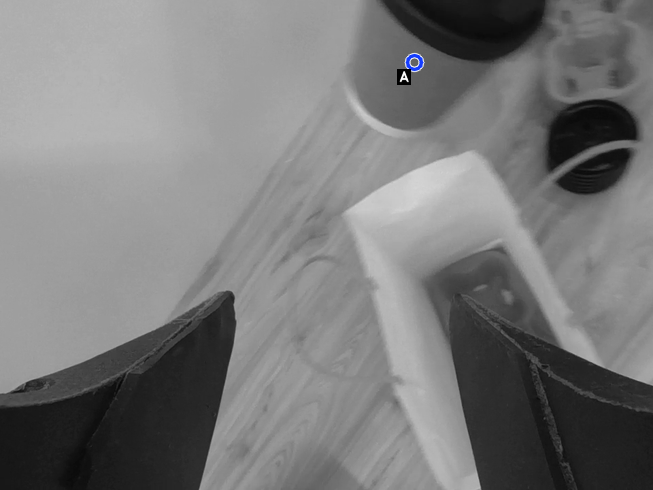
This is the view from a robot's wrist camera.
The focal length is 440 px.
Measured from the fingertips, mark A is one hundred seventeen millimetres away.
